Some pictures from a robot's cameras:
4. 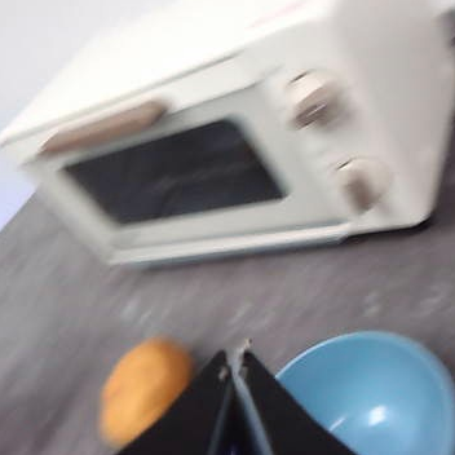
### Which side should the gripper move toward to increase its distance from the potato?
Right

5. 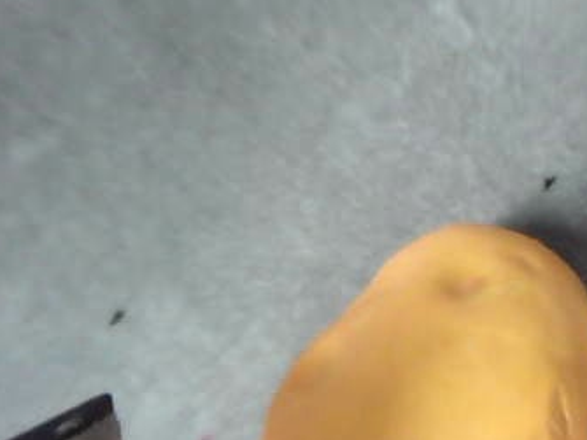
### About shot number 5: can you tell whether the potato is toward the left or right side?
Right

